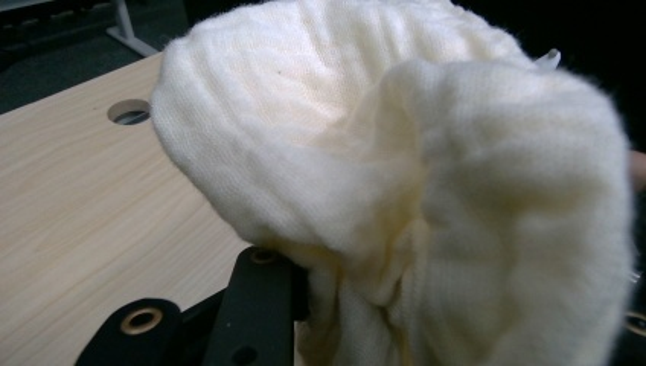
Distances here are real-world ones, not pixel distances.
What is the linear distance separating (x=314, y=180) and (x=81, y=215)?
1.010 feet

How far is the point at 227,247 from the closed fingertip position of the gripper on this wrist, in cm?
21.4

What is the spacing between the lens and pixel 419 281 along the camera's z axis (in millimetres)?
70

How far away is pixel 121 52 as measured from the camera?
1.63m

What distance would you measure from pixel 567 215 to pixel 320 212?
0.147ft

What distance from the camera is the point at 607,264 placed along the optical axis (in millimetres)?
51

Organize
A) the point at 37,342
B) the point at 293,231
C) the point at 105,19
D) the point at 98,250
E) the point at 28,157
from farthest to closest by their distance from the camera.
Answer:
the point at 105,19 → the point at 28,157 → the point at 98,250 → the point at 37,342 → the point at 293,231

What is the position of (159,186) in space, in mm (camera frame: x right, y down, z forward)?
(-163, 3, 328)

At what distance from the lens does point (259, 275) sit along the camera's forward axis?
0.07 m

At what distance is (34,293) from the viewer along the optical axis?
248 millimetres

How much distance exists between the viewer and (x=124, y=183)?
32.4cm

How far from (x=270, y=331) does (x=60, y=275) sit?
28.7cm

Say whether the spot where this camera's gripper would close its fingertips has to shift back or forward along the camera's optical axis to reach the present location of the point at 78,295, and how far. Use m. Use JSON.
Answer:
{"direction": "forward", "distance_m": 0.138}

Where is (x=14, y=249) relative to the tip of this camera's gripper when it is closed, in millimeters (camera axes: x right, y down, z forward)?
(-260, 46, 153)

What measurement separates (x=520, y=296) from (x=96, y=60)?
6.483ft

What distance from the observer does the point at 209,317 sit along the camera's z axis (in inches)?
2.78

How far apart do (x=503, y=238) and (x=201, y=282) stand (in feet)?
0.86

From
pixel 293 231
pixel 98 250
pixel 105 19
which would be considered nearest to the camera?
pixel 293 231

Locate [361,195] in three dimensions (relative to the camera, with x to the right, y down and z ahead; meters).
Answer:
(0.009, 0.003, 0.076)

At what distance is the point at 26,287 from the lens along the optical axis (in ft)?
0.82

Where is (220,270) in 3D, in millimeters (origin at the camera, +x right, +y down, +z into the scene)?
(-88, 75, 283)

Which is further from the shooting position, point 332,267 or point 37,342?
point 37,342

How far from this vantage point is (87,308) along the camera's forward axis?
9.72 inches

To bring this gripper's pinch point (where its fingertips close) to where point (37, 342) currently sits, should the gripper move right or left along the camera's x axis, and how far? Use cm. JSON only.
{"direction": "left", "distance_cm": 20.9}

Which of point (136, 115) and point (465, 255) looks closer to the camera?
point (465, 255)

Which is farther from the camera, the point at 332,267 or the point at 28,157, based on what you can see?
the point at 28,157
